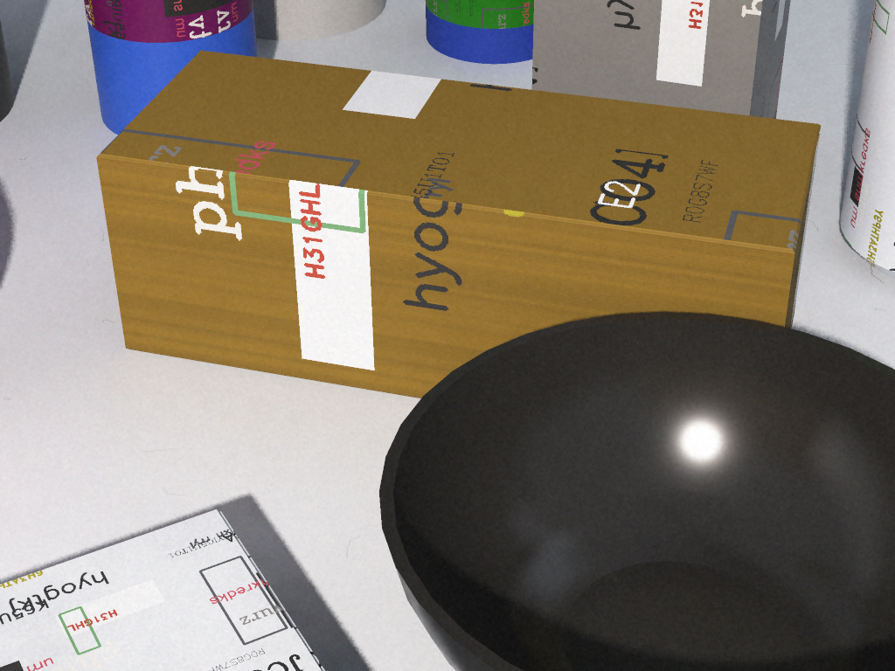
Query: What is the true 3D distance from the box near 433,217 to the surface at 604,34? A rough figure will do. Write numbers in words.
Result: five inches
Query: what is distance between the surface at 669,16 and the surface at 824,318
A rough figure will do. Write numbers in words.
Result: four inches
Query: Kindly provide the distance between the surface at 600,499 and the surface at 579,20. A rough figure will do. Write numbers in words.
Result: seven inches
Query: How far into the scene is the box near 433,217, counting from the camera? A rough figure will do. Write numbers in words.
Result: sixteen inches
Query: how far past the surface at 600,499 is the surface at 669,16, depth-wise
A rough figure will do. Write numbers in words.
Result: four inches
